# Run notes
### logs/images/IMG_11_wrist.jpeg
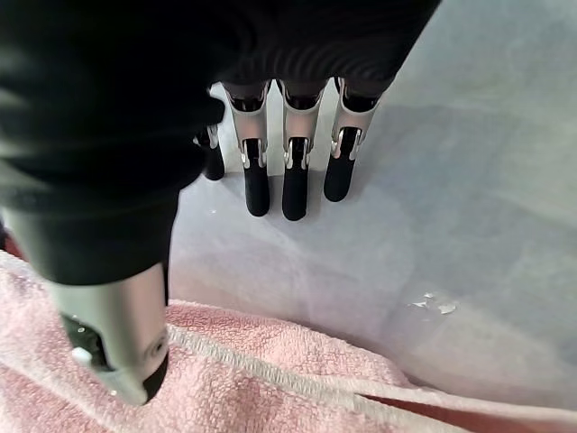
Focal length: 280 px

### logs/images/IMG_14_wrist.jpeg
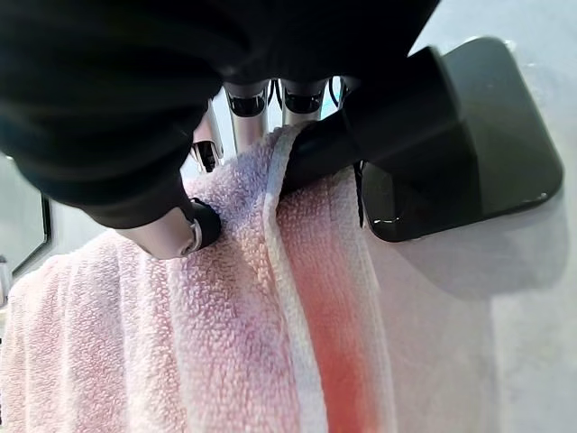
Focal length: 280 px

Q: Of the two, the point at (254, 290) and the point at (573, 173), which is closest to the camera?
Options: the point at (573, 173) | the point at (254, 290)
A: the point at (254, 290)
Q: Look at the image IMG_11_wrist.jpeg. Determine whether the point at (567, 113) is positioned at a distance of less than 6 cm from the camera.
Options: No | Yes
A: No
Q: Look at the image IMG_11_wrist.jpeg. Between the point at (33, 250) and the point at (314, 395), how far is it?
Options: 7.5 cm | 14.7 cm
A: 14.7 cm
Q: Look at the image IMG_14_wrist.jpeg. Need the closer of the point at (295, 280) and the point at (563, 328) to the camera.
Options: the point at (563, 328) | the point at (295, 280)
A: the point at (295, 280)
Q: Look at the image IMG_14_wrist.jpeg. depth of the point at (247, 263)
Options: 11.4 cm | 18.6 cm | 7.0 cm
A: 11.4 cm
